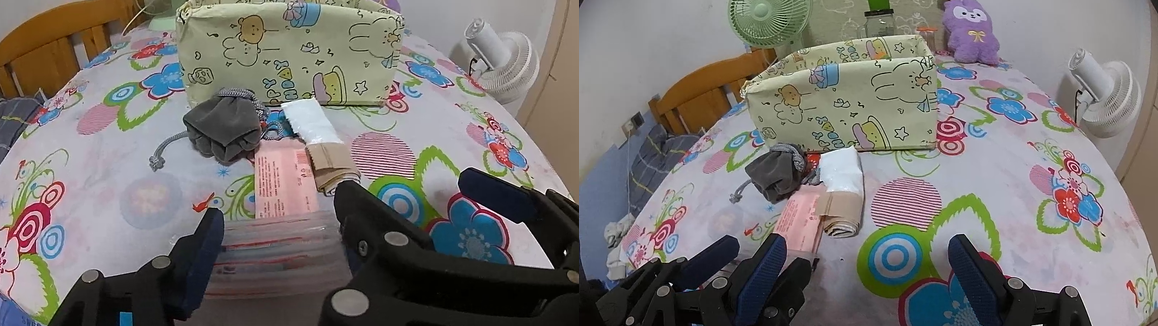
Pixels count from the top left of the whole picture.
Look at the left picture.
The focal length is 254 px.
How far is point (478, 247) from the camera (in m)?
0.128
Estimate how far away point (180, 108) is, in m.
0.235
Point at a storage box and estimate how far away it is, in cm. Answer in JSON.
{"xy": [290, 55], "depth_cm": 19.9}
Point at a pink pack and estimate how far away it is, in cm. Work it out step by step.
Pixel: (283, 186)
Opposite edges: (255, 180), (313, 174)
Apparent size = sqrt((313 - 255)**2 + (180 - 174)**2) = 58 px
Real size ~ 3.8 cm
Depth = focal length * real size / apparent size = 254 * 3.8 / 58 = 16.6 cm
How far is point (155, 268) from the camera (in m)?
0.065
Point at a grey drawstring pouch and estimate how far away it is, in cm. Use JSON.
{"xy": [222, 129], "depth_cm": 16.5}
